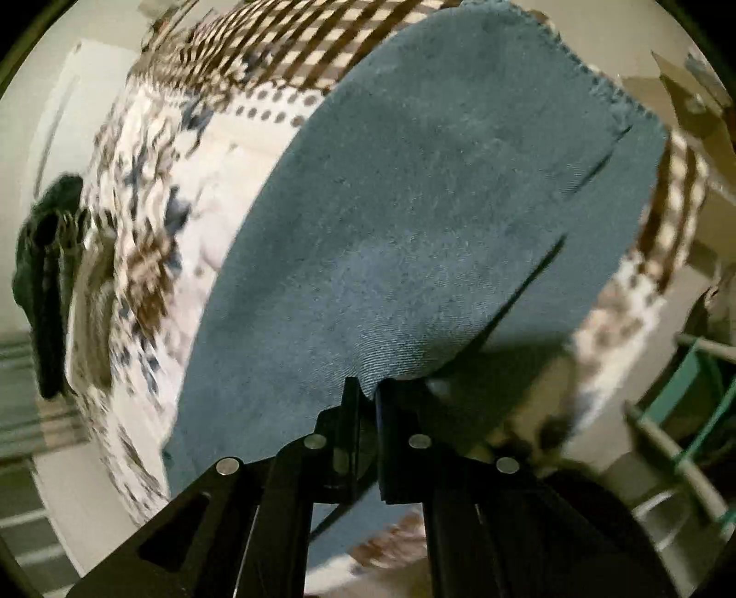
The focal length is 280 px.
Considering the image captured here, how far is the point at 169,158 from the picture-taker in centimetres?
20.2

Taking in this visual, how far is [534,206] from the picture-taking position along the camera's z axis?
0.10 m

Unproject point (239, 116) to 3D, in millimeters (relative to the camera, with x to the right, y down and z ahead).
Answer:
(-95, -148, 160)

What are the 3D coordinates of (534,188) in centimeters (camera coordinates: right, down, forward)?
(7.2, -5.3, 9.6)

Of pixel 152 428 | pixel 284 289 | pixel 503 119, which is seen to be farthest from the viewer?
pixel 152 428

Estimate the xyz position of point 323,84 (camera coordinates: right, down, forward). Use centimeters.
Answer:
(-2.5, -14.0, 13.1)

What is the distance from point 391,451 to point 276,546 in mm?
42

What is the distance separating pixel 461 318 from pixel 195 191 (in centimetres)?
21.4

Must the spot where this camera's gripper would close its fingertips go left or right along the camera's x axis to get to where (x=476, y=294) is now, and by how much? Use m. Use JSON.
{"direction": "right", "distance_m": 0.045}

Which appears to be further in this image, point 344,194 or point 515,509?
point 344,194

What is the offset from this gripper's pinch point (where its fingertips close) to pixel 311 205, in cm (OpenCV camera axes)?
(-2.7, -8.9, 0.2)

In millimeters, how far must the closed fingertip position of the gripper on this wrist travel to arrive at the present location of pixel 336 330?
32

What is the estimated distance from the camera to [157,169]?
0.21m

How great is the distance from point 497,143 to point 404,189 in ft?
0.16

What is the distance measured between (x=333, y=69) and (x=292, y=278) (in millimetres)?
136

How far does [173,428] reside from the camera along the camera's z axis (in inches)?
9.48

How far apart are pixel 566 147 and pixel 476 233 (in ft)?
0.21

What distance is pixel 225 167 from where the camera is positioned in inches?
6.55

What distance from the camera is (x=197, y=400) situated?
0.671 feet

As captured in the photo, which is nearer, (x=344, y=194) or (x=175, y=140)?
(x=344, y=194)

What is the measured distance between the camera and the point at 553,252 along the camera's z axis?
98mm

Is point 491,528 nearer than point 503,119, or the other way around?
point 491,528

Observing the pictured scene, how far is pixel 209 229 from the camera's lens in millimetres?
176

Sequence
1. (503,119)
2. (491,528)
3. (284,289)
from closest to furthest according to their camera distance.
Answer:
(491,528)
(503,119)
(284,289)

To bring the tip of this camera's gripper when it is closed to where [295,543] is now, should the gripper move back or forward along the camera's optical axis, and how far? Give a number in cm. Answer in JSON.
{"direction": "back", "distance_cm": 8.7}

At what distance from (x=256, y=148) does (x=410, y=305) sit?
141mm

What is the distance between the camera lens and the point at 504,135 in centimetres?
9.6
